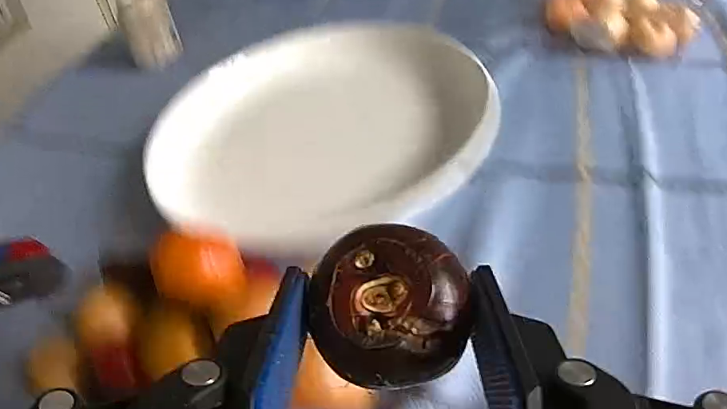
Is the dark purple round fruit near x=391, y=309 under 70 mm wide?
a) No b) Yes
b
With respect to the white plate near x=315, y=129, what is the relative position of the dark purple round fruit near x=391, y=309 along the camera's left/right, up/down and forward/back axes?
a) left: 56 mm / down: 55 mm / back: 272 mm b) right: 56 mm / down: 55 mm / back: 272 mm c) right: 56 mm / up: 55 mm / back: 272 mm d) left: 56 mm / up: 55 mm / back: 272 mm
b
